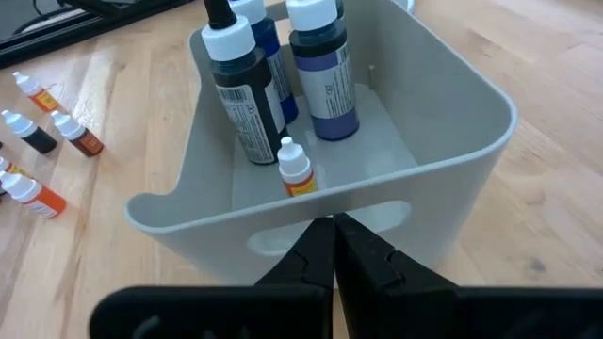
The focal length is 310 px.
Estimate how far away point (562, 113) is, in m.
0.209
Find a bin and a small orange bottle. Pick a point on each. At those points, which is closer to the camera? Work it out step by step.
Bin: at (402, 173), depth ≈ 9.6 cm
Small orange bottle: at (25, 189), depth ≈ 22.9 cm
Compare the depths: 9.6 < 22.9
Answer: bin
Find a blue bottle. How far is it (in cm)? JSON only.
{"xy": [267, 34], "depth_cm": 21.3}
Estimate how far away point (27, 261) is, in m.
0.226
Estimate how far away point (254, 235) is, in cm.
11.6
